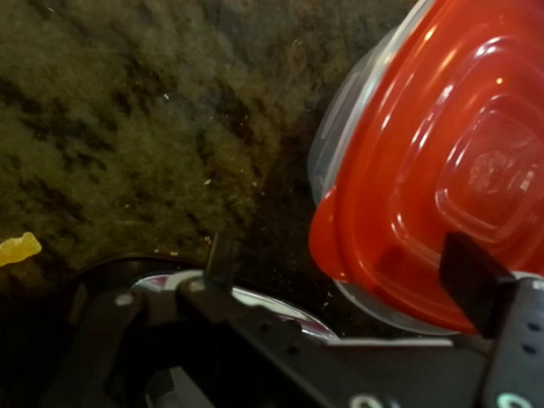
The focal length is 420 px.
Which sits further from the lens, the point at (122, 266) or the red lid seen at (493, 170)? the point at (122, 266)
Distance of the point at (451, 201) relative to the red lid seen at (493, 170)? 2.5 centimetres
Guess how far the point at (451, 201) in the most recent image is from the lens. 18.7 centimetres
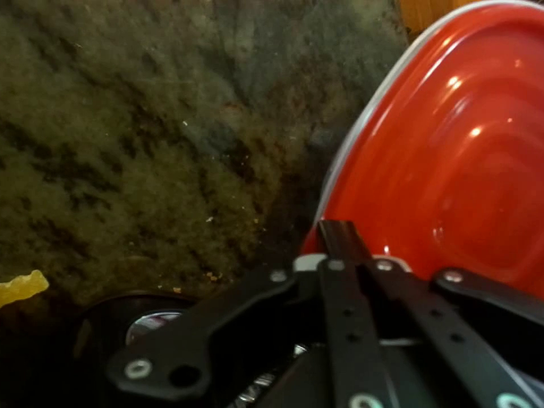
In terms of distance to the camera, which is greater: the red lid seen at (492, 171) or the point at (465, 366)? the red lid seen at (492, 171)
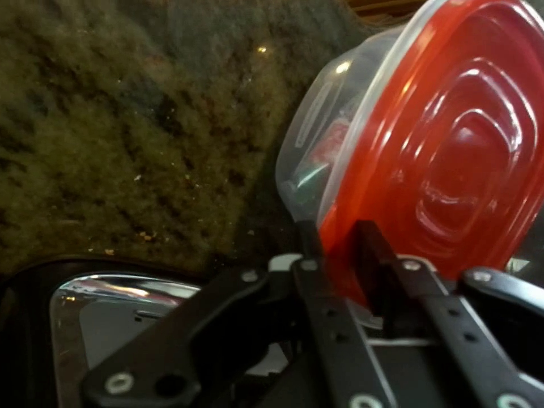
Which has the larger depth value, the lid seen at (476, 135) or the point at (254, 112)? the point at (254, 112)
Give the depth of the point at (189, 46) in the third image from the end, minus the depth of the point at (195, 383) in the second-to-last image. 12.7 centimetres
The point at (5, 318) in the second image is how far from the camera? 21.6 centimetres
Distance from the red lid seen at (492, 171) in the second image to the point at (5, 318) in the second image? 25.1 centimetres
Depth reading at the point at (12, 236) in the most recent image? 21.2 centimetres
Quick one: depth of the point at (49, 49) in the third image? 19.5 centimetres
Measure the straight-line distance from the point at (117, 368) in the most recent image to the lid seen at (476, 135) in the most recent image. 18.0 centimetres
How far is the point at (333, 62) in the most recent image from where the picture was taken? 25.8 centimetres
